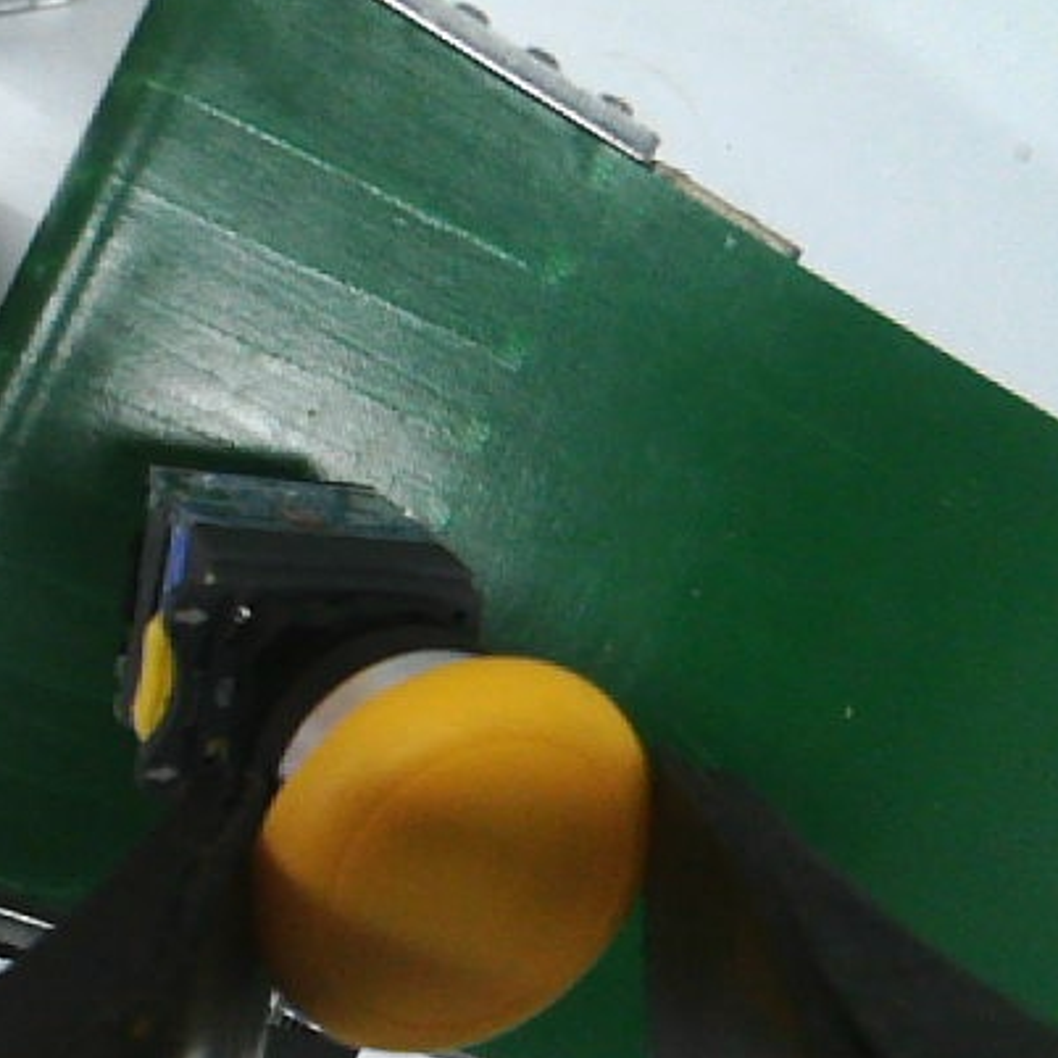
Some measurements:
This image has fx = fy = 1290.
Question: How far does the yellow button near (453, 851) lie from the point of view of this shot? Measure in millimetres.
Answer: Approximately 115 millimeters.

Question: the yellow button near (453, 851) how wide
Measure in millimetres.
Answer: Approximately 39 millimeters.

